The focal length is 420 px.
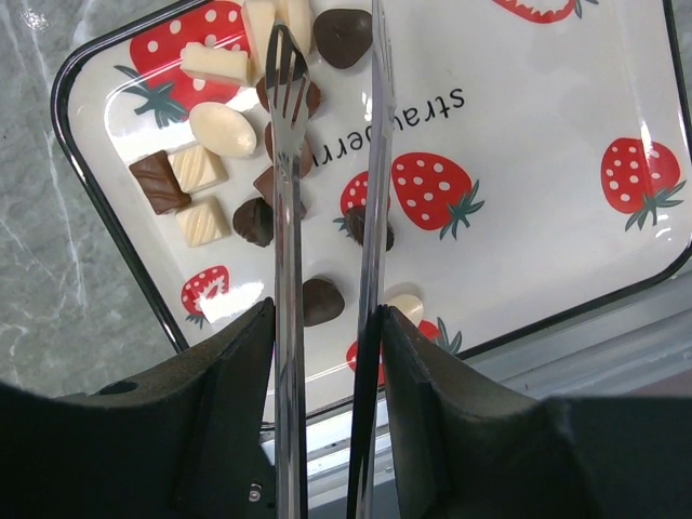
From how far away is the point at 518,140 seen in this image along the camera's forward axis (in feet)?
0.878

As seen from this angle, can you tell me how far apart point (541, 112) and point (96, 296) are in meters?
0.314

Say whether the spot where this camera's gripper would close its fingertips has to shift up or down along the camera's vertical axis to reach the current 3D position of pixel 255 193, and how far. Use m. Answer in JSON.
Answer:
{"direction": "up", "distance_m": 0.061}

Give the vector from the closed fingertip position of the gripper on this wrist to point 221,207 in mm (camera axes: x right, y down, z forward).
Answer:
(-72, -53, 119)

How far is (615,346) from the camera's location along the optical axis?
31.3 cm

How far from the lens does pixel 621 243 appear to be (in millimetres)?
287

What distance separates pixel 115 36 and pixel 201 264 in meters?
0.138

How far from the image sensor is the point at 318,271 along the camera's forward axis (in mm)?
283

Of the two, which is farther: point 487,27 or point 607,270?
point 607,270

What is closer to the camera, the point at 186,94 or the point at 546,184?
the point at 186,94

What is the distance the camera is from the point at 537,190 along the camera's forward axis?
0.276 meters

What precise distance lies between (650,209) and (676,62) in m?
0.090

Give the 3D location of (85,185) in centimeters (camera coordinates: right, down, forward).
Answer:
(-15.4, -4.6, 24.9)

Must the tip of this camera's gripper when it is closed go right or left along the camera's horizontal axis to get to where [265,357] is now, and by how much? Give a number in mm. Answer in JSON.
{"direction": "left", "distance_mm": 19}

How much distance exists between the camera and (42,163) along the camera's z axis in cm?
26.1

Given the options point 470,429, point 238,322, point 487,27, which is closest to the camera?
point 470,429

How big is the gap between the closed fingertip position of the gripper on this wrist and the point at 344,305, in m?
0.129

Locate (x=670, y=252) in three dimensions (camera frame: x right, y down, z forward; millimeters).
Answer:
(219, -7, 281)

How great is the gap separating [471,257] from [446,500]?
0.235 m

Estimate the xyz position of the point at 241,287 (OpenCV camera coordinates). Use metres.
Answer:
(-0.069, 0.017, 0.283)

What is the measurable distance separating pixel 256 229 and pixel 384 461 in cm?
20.6

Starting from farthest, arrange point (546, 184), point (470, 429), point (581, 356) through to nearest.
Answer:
point (581, 356) → point (546, 184) → point (470, 429)

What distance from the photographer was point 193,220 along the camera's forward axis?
0.838 feet

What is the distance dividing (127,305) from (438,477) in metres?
0.277

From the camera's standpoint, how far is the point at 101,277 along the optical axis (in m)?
0.281

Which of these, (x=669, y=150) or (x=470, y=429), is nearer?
(x=470, y=429)

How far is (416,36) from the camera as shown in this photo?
0.817 ft
